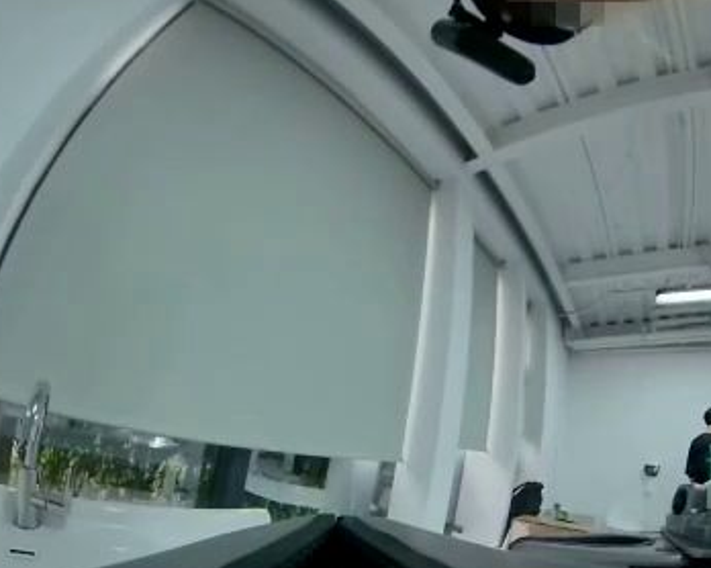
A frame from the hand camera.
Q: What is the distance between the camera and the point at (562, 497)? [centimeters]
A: 266.5cm
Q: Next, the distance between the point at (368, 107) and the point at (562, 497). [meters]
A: 4.128m
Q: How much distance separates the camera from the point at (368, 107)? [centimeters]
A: 154.3cm
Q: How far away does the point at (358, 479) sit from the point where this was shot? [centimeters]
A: 136.6cm
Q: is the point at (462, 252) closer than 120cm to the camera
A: Nope
